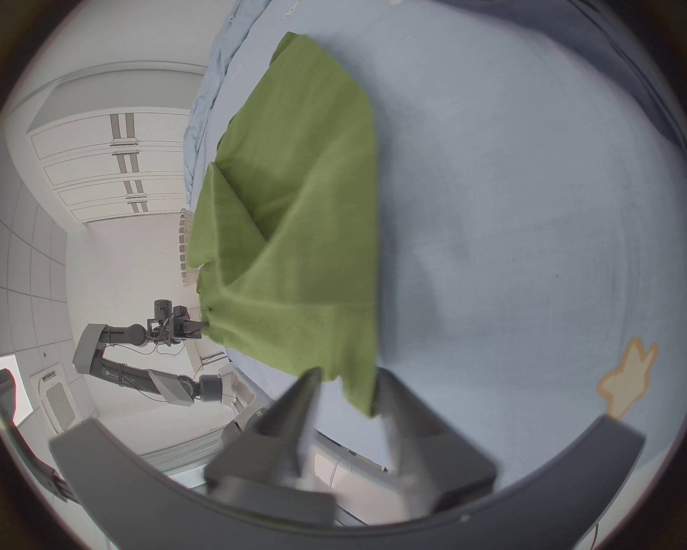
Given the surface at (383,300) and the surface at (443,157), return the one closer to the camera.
the surface at (443,157)
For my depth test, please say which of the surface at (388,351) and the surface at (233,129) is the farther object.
the surface at (233,129)
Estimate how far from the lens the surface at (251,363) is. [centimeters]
around 28.5 cm
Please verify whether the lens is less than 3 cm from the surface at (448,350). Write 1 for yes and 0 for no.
0
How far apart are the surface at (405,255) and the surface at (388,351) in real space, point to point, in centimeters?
around 5.0 cm
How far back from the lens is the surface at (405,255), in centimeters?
around 7.9 cm
